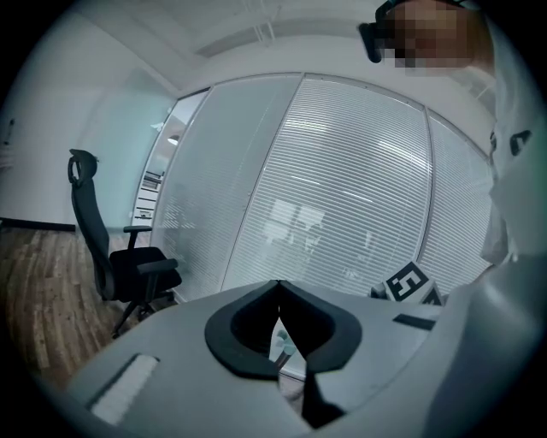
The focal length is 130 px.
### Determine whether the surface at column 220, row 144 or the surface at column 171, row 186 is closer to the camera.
The surface at column 220, row 144.

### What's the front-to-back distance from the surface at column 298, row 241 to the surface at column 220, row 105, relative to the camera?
Depth difference is 32.8 centimetres.

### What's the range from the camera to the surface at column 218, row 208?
I'd estimate 90.2 centimetres.

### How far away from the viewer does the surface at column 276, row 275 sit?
Roughly 73.1 centimetres from the viewpoint.

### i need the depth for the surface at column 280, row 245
It's about 74.1 centimetres away.

